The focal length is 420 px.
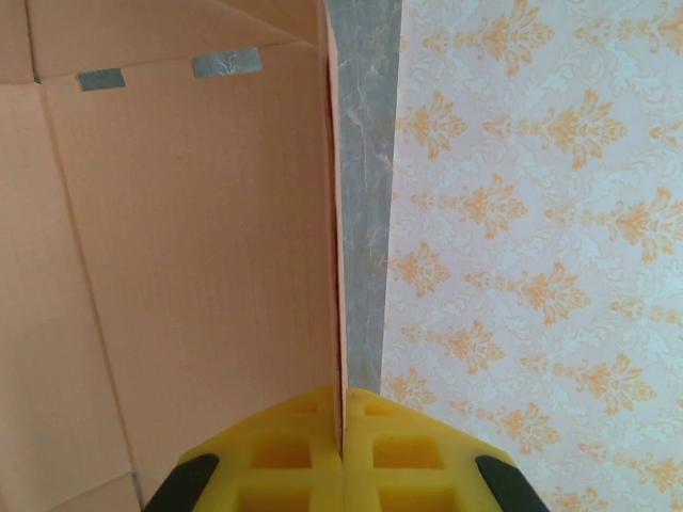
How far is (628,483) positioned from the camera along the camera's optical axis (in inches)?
14.87

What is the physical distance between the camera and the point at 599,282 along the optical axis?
353 millimetres

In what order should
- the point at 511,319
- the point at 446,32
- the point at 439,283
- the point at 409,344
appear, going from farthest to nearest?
the point at 409,344, the point at 439,283, the point at 511,319, the point at 446,32

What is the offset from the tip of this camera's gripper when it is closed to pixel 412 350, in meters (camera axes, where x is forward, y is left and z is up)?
(0.362, -0.072, -0.072)

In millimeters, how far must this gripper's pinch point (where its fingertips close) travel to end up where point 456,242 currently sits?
333

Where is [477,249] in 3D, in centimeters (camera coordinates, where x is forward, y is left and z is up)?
(39.7, -12.6, 0.3)

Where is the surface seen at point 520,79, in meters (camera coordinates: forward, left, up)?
(0.347, -0.146, 0.145)

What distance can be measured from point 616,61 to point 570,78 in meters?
0.031

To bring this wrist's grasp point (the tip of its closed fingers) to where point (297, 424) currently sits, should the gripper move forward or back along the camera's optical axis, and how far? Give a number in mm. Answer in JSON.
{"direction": "back", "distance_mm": 20}

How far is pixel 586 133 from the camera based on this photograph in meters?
0.334

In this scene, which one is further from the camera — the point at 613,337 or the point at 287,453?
the point at 613,337

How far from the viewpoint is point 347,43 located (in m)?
0.301

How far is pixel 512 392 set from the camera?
1.354ft

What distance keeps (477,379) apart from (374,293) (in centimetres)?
13.9

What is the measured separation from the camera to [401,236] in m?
0.431

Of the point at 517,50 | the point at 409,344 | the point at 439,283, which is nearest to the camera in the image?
the point at 517,50

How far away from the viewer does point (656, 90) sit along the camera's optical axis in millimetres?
306

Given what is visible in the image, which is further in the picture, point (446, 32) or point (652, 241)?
point (446, 32)

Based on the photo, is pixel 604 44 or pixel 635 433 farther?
pixel 635 433

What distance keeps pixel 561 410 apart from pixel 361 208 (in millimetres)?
270

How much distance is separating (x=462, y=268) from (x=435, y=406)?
0.163 metres

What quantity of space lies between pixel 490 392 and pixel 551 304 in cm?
11.3

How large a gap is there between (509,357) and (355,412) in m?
0.371

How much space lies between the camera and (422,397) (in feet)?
1.519

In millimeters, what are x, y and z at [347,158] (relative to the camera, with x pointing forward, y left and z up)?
(329, -1, 74)

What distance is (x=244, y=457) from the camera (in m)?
0.064

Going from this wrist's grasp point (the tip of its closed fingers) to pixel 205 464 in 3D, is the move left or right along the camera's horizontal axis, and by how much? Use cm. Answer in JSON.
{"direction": "left", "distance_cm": 2.1}
